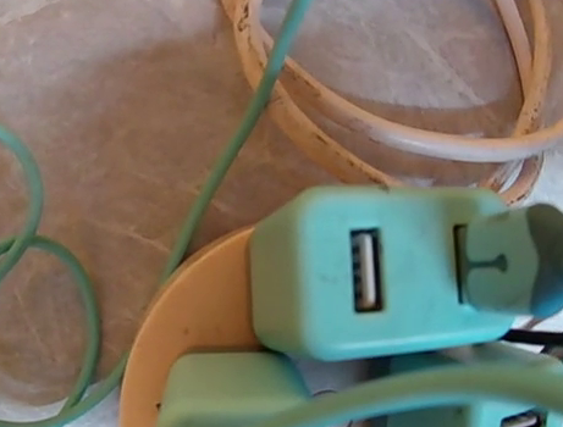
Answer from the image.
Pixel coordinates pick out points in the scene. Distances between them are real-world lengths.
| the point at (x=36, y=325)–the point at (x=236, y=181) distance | 0.07m. |
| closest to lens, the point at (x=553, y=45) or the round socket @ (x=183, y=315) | The round socket @ (x=183, y=315). |
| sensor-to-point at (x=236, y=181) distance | 0.15m. |
